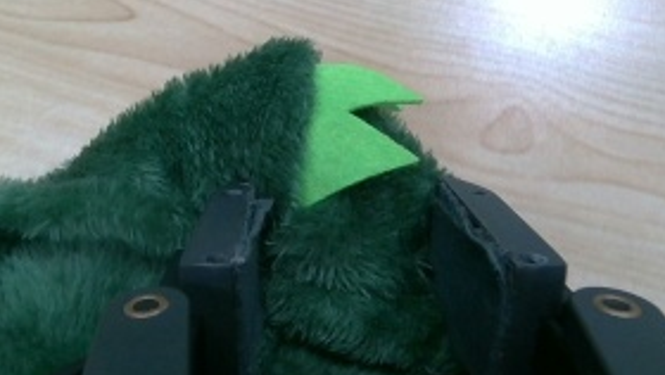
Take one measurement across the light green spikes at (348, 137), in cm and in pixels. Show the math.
Physical size ≈ 1.8 cm
Edge pixels: (310, 132), (401, 145)
Apparent size = √((401 − 310)² + (145 − 132)²) = 92 px
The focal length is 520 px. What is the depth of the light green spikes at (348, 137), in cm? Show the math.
Depth = focal length × physical size / apparent size = 520 × 1.8 / 92 = 10.2 cm
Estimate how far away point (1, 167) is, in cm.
12.5
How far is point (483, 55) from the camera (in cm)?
13.6
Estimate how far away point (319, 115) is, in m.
0.101
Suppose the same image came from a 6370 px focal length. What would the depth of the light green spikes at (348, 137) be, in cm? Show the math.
Depth = focal length × physical size / apparent size = 6370 × 1.8 / 92 = 124.6 cm
